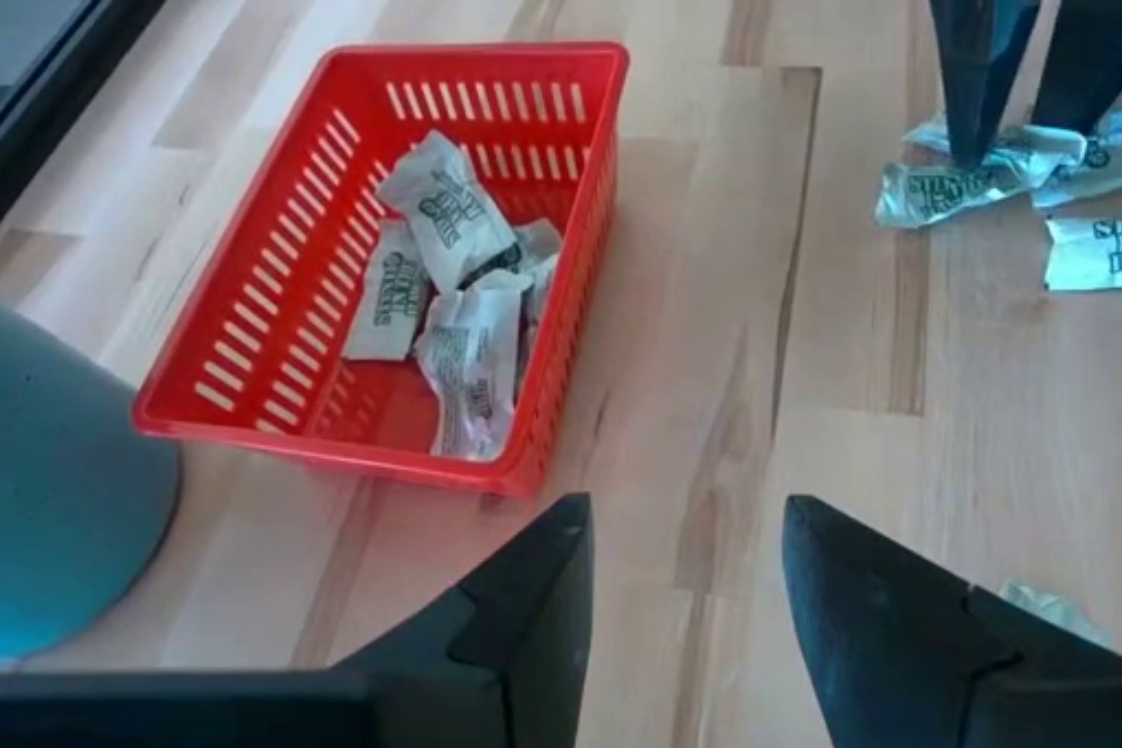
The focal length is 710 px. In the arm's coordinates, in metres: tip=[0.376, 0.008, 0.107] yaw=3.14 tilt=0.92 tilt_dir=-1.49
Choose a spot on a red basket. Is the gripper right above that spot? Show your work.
Red basket: at (271, 363)
Going straight down, the gripper lands at: (707, 664)
Offset right in the image ≈ -0.133 m
Offset up in the image ≈ 0.092 m
Image right, in the arm's axes = (cos(yaw), sin(yaw)) = (cos(3.14), sin(3.14)) = (-1.000, 0.002)
Image up, in the arm's axes = (-sin(yaw), cos(yaw)) = (-0.002, -1.000)
Move = offset right × image right + offset up × image up = -0.133 × (-1.000, 0.002) + 0.092 × (-0.002, -1.000) = (0.133, -0.092) m
New position = tip + move = (0.376, 0.008) + (0.133, -0.092) = (0.509, -0.084) m
Distance to move = √(0.133² + (-0.092)²) = 0.162 m
Lined up (within 0.02 m)? 0.162 ≥ 0.02, so no
